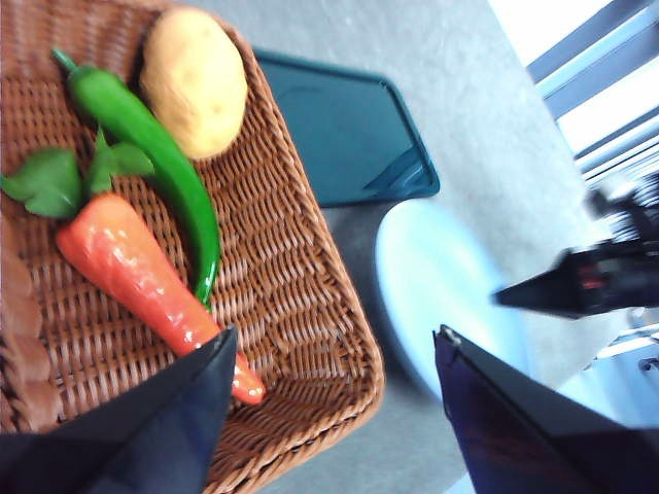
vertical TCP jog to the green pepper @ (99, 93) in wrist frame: up by 2.3 inches
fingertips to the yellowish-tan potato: left by 3.5 inches; up by 2.6 inches; forward by 7.7 inches
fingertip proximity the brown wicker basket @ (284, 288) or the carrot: the carrot
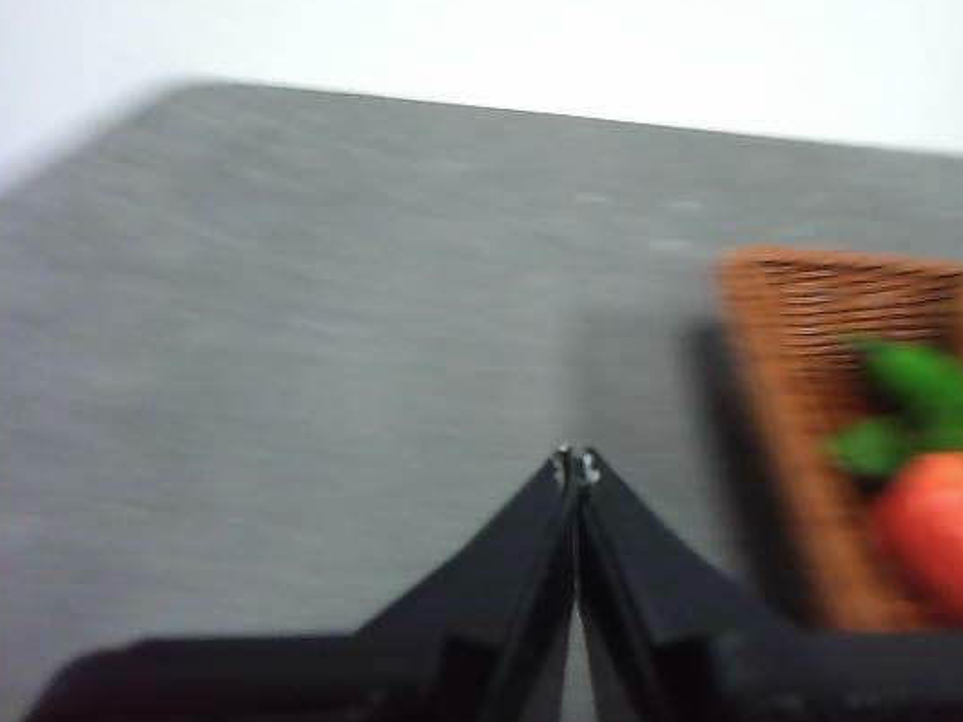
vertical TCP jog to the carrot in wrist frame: down by 3.5 inches
